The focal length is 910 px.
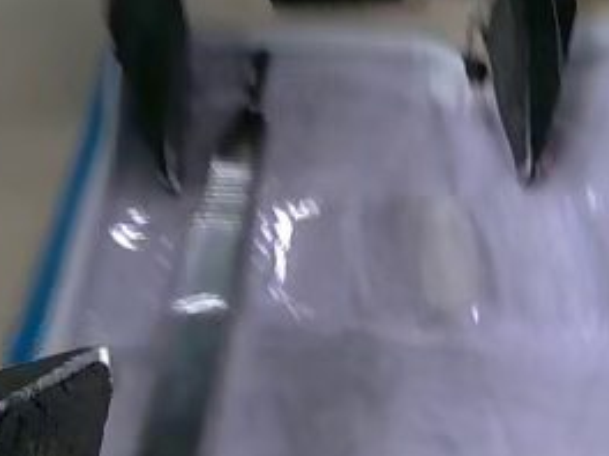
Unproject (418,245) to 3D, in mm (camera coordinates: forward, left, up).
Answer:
(185, -23, -4)

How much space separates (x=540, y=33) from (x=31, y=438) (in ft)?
0.518

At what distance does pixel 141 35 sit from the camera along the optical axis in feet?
0.667

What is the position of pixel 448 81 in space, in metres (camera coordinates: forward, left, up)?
(0.219, -0.034, 0.035)

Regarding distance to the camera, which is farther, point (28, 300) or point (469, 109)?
point (469, 109)

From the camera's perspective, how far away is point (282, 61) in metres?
0.224

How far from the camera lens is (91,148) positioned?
210 mm

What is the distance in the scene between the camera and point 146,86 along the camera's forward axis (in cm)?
19.9

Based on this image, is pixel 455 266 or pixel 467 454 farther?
pixel 455 266

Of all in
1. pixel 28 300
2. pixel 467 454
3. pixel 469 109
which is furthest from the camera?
pixel 469 109

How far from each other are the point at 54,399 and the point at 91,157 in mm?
130

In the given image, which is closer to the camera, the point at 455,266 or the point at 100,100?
the point at 455,266

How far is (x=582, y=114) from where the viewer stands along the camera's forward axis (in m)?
0.210

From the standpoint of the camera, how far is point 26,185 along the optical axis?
20.2 cm

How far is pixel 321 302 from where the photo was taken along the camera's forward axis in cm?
17.4

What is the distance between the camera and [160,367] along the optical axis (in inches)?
6.41

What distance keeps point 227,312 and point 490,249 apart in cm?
5.5

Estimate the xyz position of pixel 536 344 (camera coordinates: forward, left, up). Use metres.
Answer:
(0.167, -0.043, -0.022)

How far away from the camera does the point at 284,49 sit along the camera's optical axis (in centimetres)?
22.6

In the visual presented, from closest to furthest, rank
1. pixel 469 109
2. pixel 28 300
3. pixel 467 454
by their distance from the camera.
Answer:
pixel 467 454 < pixel 28 300 < pixel 469 109

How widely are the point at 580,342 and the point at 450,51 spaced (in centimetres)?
9.0

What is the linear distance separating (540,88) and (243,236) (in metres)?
0.070

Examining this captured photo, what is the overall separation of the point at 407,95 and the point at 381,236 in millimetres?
45
